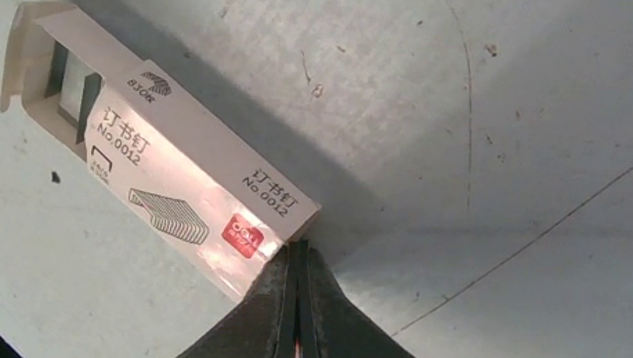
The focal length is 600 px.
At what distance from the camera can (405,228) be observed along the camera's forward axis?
0.14 metres

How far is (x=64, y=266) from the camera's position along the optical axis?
0.20 meters

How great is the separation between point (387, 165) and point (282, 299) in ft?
0.14

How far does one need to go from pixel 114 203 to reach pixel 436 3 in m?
0.11

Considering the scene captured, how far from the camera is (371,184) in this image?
0.13 metres

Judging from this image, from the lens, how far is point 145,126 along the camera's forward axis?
131 millimetres

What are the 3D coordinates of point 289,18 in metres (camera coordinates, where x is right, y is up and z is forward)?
(-0.006, 0.033, 0.124)

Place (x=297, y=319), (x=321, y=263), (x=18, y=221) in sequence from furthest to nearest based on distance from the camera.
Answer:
(x=18, y=221), (x=321, y=263), (x=297, y=319)

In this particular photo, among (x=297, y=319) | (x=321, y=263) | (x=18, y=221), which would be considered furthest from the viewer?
(x=18, y=221)

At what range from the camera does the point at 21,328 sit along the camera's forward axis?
0.769 feet

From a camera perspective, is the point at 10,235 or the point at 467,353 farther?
the point at 10,235

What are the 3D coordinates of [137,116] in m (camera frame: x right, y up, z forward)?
(-0.039, 0.014, 0.131)

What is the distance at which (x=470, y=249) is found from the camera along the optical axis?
130mm

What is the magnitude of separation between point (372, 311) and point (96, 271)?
0.10 m

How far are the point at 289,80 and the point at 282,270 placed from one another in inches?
1.62

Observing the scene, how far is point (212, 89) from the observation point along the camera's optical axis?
0.14 meters

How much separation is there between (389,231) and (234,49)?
0.05 metres

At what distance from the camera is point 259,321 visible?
94 mm

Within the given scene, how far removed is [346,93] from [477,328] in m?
0.06

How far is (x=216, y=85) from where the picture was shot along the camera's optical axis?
0.458 feet

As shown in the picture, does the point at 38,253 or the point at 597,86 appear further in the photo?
the point at 38,253

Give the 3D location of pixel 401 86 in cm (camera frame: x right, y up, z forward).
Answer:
(1.7, 1.9, 12.1)

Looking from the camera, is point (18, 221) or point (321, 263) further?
point (18, 221)
